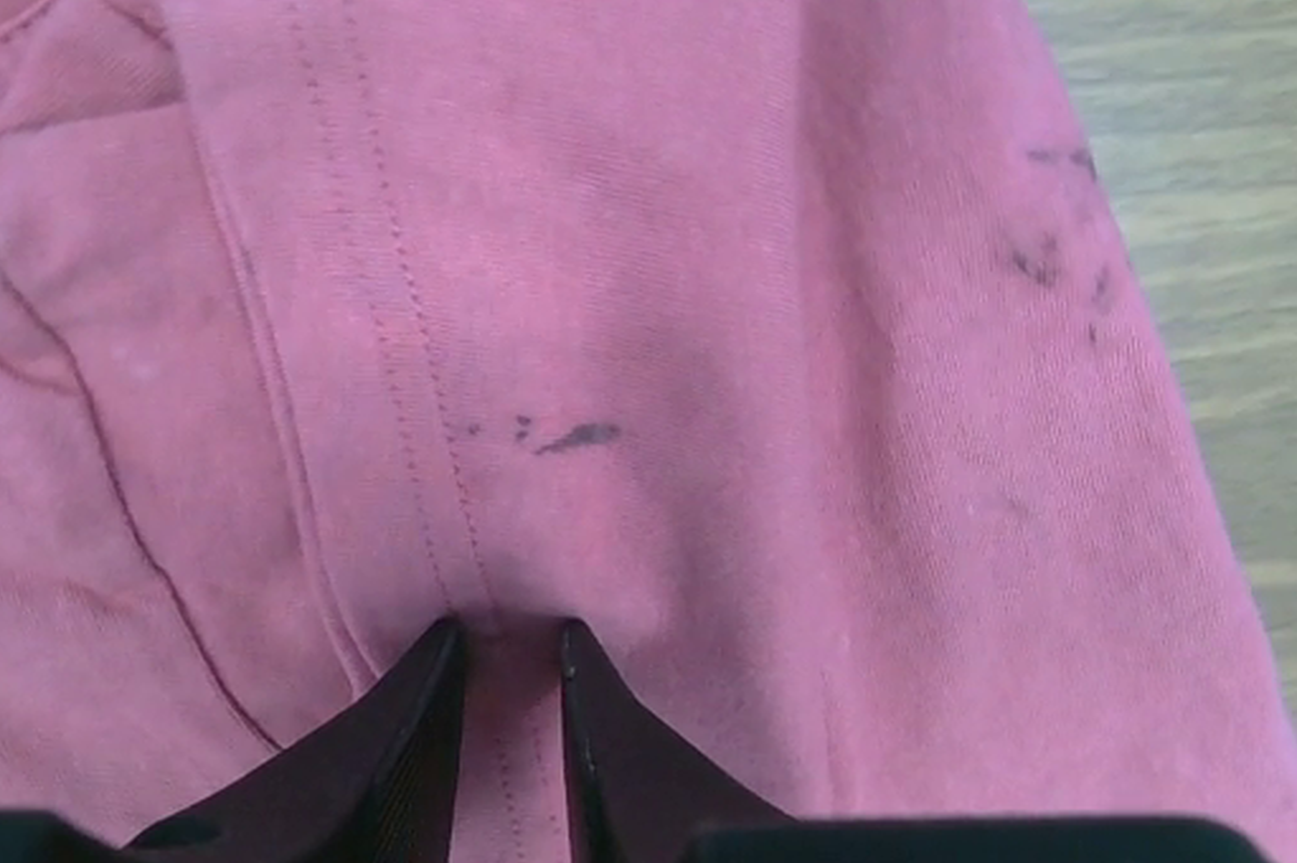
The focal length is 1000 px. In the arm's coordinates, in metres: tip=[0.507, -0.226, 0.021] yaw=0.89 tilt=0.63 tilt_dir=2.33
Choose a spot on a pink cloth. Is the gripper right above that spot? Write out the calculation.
Pink cloth: pixel (620, 227)
Spot straight below the gripper: (509, 627)
Gap right in the image ≈ 0.017 m
Gap up in the image ≈ 0.057 m
Image right, in the arm's axes = (cos(yaw), sin(yaw)) = (cos(0.89), sin(0.89)) = (0.629, 0.777)
Image up, in the arm's axes = (-sin(yaw), cos(yaw)) = (-0.777, 0.629)
Move = gap right × image right + gap up × image up = 0.017 × (0.629, 0.777) + 0.057 × (-0.777, 0.629) = (-0.034, 0.049) m
New position = tip + move = (0.507, -0.226) + (-0.034, 0.049) = (0.473, -0.177) m
Distance to move = √((-0.034)² + 0.049²) = 0.060 m
Lined up (within 0.02 m)? 0.060 ≥ 0.02, so no
